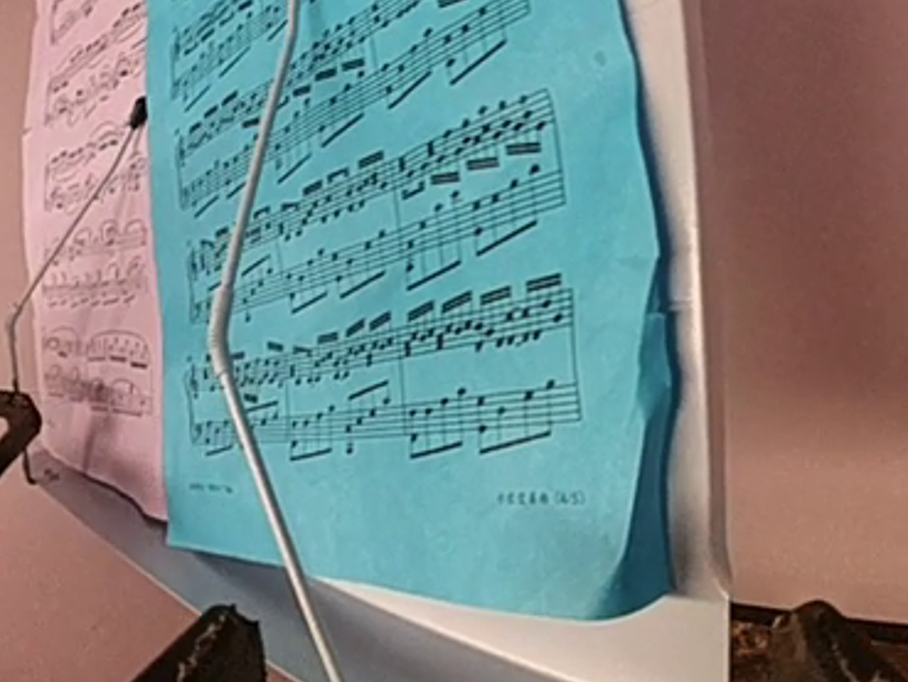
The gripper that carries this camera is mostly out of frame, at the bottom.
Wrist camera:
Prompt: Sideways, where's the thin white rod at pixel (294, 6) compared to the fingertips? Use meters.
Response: 0.061 m left.

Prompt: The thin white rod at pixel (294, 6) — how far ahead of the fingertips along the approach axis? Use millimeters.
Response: 160 mm ahead.

